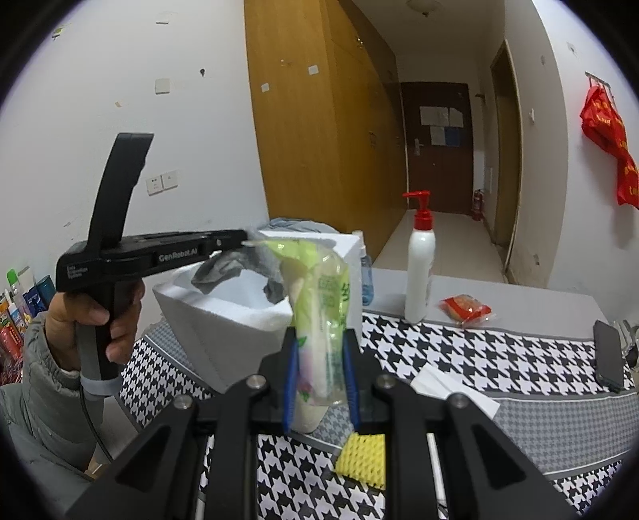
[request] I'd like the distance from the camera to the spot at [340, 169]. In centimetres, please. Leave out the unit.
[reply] 132
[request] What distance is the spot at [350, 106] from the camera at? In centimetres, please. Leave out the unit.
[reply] 133
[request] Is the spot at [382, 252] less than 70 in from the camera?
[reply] Nope
